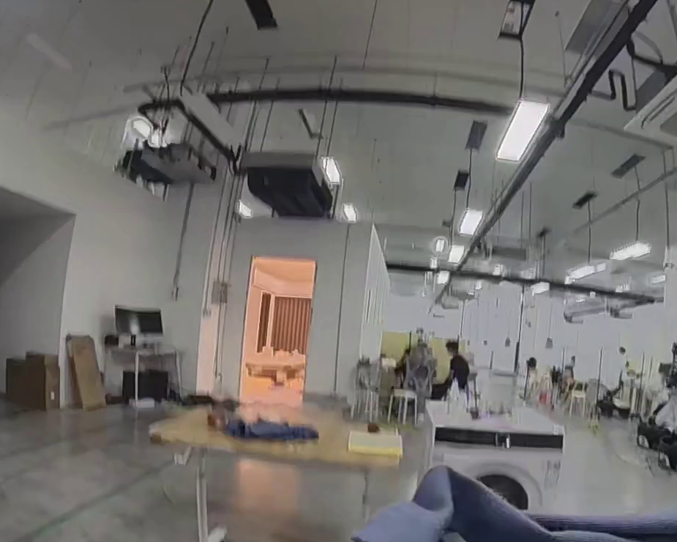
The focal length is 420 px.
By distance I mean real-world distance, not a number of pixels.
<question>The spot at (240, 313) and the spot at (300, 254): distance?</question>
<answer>~138.8cm</answer>
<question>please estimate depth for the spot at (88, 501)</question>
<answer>It's about 216.7cm away.</answer>
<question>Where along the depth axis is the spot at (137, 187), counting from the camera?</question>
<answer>The depth is 570.2cm.</answer>
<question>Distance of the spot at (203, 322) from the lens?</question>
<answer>Depth: 619.9cm.</answer>
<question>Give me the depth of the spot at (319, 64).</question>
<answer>I'd estimate 608.2cm.</answer>
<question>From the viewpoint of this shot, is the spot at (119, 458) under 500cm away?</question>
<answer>yes</answer>
